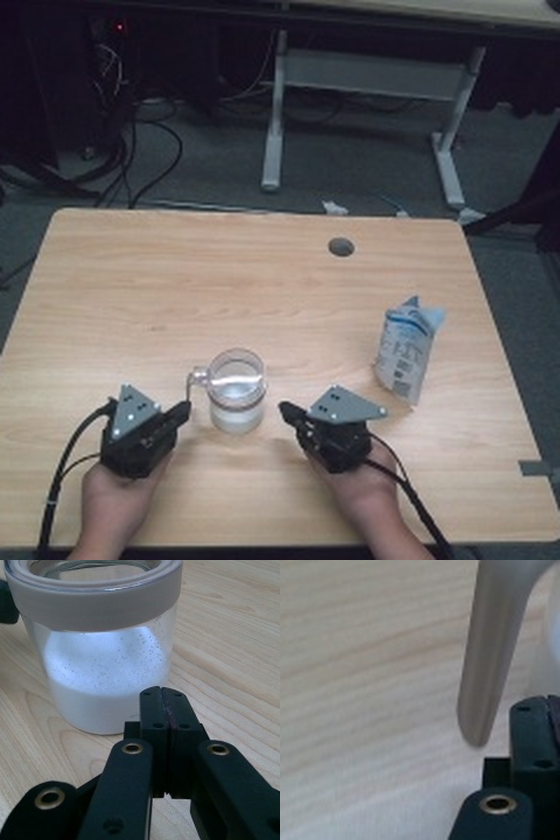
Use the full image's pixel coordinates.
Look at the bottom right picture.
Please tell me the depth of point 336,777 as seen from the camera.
~154 millimeters
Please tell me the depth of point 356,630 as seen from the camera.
~205 millimeters
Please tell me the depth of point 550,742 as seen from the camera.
~87 millimeters
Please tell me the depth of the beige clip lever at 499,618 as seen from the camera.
~99 millimeters
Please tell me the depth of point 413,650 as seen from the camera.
~196 millimeters
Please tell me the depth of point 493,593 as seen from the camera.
~99 millimeters
